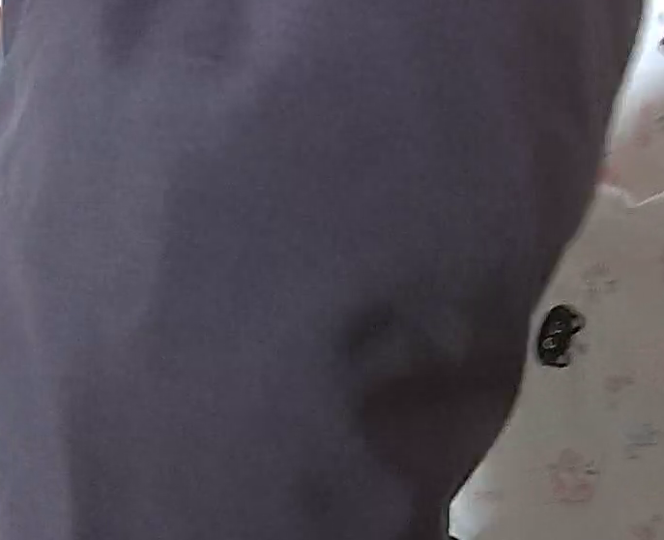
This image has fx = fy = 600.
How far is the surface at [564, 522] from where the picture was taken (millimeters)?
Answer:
233 millimeters
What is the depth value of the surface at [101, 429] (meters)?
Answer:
0.061 meters
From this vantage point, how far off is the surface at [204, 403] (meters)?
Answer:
0.062 meters
